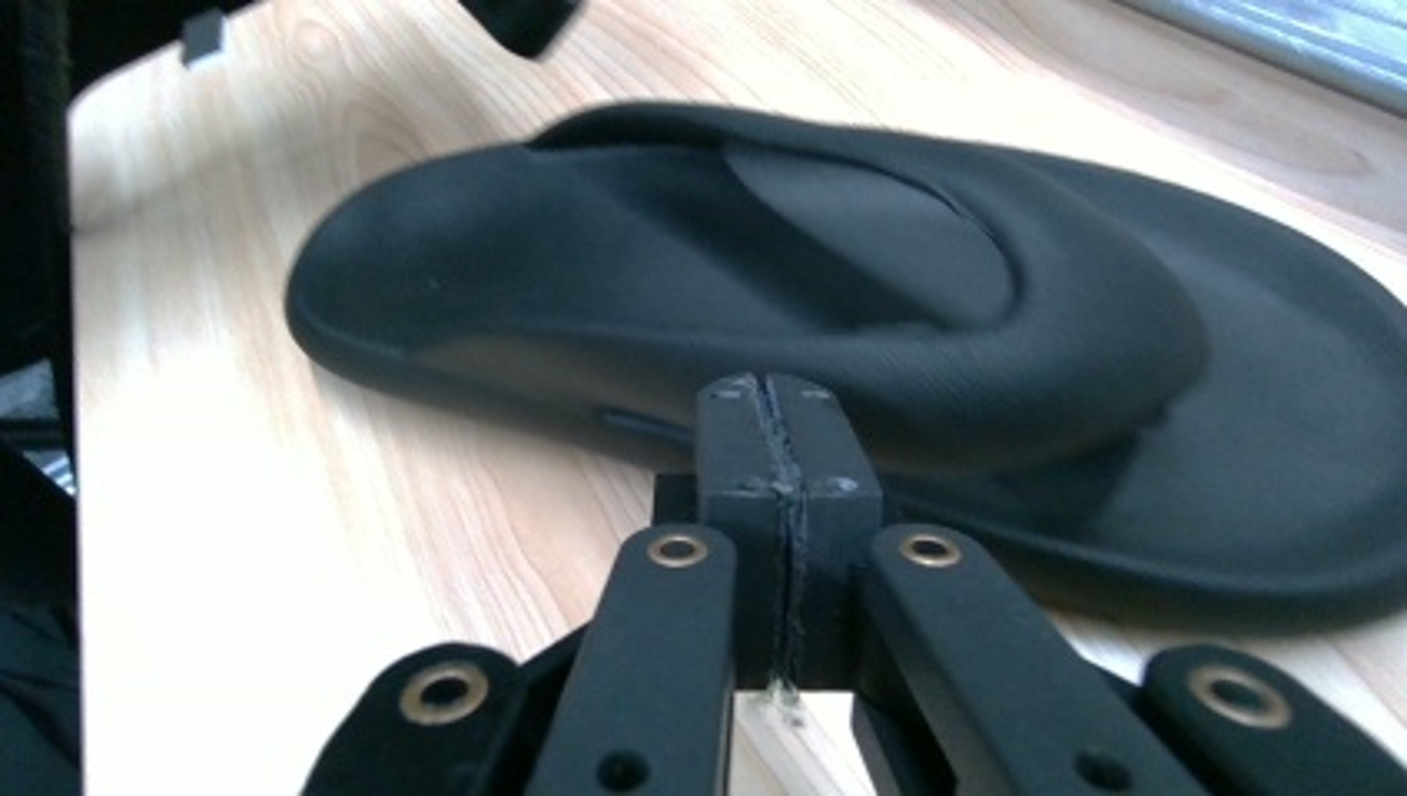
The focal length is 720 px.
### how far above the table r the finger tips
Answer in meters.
0.059 meters

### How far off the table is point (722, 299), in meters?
0.029 meters

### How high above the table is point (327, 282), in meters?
0.032 meters

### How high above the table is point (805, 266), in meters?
0.032 meters

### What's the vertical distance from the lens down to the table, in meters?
0.157 meters

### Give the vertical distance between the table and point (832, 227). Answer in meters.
0.037 meters

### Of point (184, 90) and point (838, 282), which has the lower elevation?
point (184, 90)

